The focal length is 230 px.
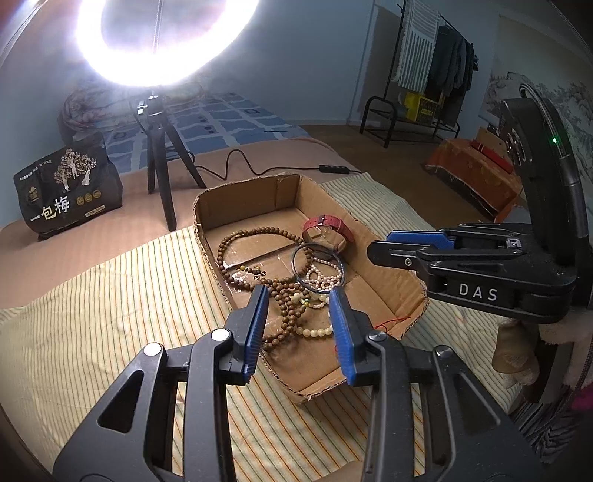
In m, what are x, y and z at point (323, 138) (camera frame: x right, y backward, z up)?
(0.198, -1.593, 0.707)

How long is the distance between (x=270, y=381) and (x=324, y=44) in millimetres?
2007

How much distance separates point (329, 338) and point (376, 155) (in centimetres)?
152.8

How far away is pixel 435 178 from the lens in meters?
1.394

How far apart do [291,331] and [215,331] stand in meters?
0.134

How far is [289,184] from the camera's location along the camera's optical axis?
0.338 metres

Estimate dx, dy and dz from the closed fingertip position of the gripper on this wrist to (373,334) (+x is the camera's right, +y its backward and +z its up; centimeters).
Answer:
(2.9, 5.5, -0.3)

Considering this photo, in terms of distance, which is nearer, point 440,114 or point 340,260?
point 340,260

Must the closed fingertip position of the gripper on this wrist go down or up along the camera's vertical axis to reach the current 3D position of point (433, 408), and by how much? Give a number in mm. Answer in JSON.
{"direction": "down", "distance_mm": 20}

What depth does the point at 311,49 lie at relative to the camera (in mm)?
1332

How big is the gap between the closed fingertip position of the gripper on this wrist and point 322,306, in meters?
0.120

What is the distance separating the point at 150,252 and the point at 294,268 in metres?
0.198

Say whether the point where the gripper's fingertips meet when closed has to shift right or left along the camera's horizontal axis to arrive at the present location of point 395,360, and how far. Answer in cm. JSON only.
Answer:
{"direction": "right", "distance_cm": 3.2}

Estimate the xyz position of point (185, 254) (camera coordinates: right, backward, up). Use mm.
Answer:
(-147, -275, -28)

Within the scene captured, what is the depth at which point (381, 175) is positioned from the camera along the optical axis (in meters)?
1.259

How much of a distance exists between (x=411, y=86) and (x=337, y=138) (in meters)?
0.874

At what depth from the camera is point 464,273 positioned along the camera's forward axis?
0.077m

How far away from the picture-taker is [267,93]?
1462mm

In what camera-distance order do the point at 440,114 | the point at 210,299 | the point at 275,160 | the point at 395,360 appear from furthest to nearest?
the point at 440,114 → the point at 275,160 → the point at 210,299 → the point at 395,360

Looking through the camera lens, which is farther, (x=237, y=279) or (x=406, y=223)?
(x=406, y=223)

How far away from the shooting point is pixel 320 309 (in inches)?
9.38

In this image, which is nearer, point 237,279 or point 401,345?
point 401,345

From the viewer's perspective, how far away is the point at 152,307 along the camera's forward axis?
213mm

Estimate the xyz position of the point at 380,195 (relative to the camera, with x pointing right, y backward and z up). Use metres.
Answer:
(0.166, -0.432, 0.077)

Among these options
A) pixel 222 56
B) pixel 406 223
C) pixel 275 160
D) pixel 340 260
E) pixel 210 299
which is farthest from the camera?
pixel 222 56

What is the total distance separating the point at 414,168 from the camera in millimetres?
1439

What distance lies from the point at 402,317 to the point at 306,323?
0.112 metres
